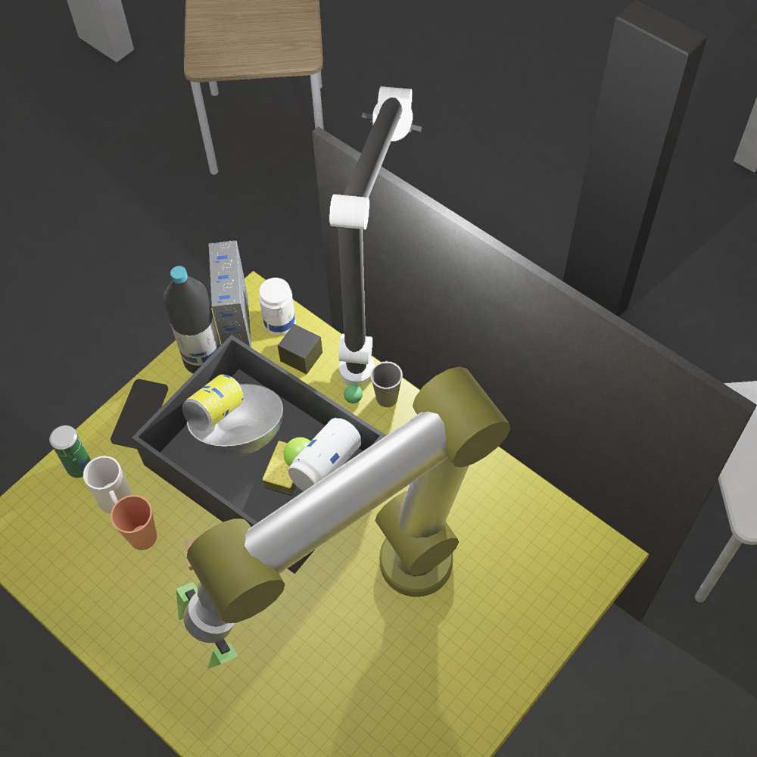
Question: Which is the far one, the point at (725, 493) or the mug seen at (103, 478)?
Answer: I think the point at (725, 493).

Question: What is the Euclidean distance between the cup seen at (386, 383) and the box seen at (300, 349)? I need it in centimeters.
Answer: 20 centimeters or so.

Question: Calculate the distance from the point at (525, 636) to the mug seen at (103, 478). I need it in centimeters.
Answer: Looks like 89 centimeters.

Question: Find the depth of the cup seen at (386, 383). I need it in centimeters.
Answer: The depth is 237 centimeters.

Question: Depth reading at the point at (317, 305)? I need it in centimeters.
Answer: Approximately 362 centimeters.

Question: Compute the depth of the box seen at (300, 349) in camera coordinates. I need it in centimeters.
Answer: Roughly 237 centimeters from the viewpoint.

